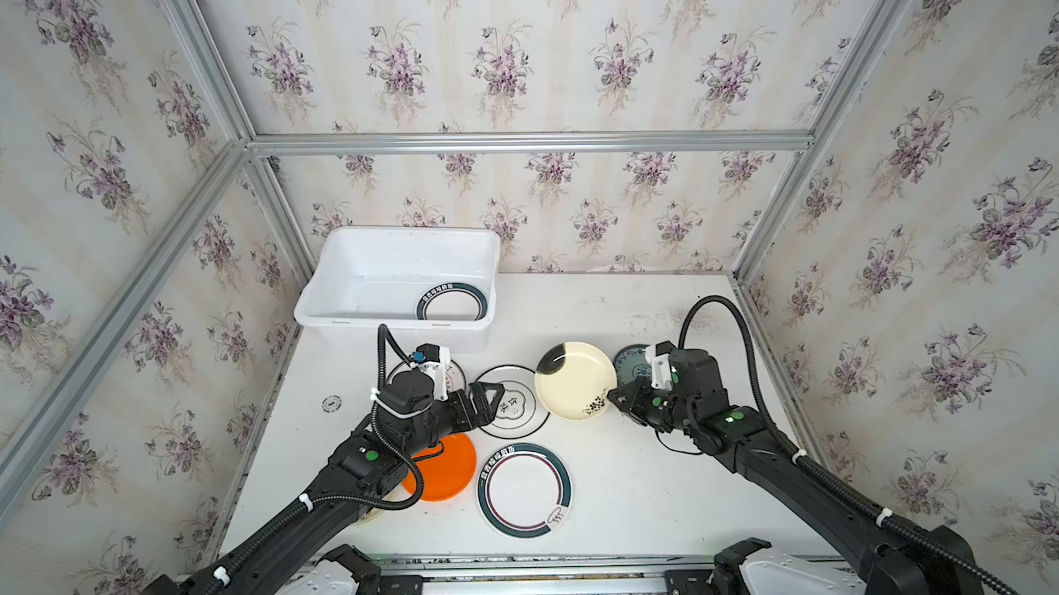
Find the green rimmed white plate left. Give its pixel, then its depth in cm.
(524, 491), 85.5 cm
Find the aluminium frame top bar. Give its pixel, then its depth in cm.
(260, 145), 95.3 cm
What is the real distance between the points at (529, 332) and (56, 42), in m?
0.892
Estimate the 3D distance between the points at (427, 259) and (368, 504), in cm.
75.8
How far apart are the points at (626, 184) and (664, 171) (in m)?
0.091
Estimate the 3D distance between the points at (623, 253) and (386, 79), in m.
0.719
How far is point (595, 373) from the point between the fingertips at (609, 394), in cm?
4.6
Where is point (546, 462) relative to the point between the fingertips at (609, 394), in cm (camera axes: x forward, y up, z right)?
5.0, -14.2, -11.2
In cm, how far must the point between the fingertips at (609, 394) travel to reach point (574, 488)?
19.1
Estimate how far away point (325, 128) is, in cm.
101.5
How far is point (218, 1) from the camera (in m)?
0.839
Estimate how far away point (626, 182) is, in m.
1.109
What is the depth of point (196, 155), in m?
0.835
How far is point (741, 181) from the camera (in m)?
1.097
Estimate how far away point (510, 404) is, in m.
0.977
